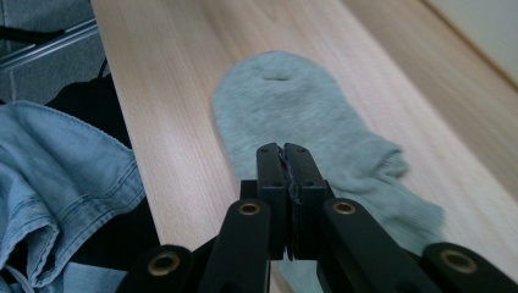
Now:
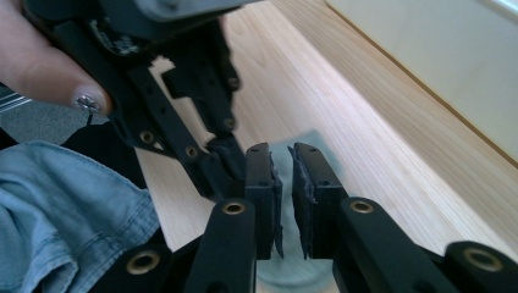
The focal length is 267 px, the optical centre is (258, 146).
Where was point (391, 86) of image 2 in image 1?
[431, 49]
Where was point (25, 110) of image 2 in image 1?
[36, 66]
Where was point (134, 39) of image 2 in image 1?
moved
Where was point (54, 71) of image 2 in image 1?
out of view
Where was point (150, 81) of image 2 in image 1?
moved
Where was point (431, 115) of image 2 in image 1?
[479, 88]
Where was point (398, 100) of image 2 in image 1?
[438, 67]
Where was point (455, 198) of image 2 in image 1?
[498, 193]
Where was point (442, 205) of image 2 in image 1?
[481, 201]
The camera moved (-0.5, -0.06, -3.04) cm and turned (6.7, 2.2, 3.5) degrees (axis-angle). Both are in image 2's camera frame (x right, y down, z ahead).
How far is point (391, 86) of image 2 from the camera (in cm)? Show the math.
In image 1: (431, 49)
Lens distortion: small
With the camera's turn undone = (431, 49) rotated by (-6.7, -2.2, -3.5) degrees = (406, 75)
Shift in x = 406 − 391 = 15 px
Pixels from centre = 406 − 258 = 148 px
Depth = (focal length × move right − pixels from centre × move ahead) / shift = (267 × (-0.5) − 148 × (-3.04)) / 15 = (-133.5 − (-449.92)) / 15 = 316.42 / 15 = 21.1 cm
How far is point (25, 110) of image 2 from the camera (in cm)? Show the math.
In image 1: (36, 66)
Lens distortion: small
With the camera's turn undone = (36, 66) rotated by (-6.7, -2.2, -3.5) degrees = (20, 111)
Shift in x = 20 − 25 = -5 px, too small to triangulate
Depth ≈ 116.7 cm
